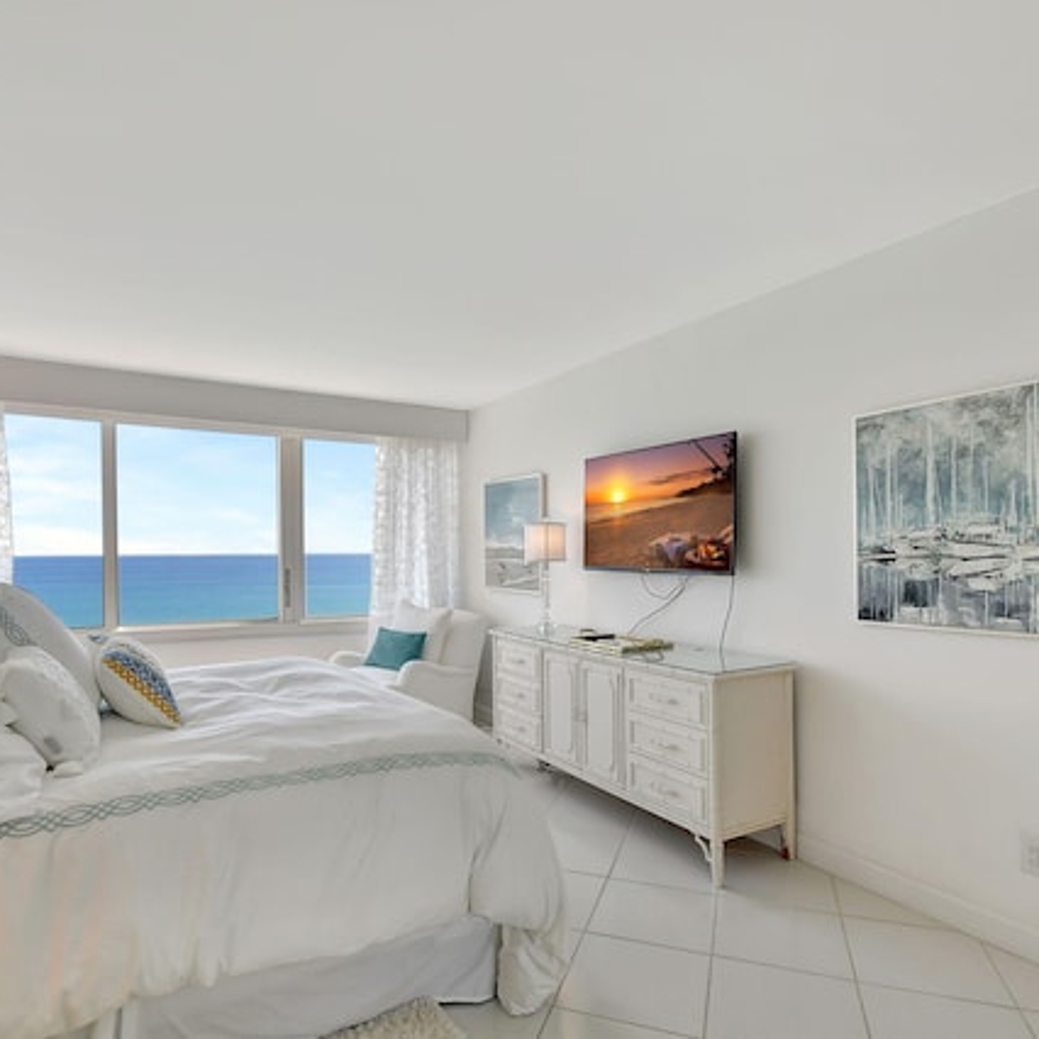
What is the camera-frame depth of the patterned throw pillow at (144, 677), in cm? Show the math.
Opposite edges: (113, 636), (151, 726)
Real size across the view ≈ 32.3 cm
Size in pixels = √((151 − 113)² + (726 − 636)²) = 98 px
Focal length ≈ 690 px
Distance = focal length × real size / size in pixels = 690 × 32.3 / 98 = 227.4 cm
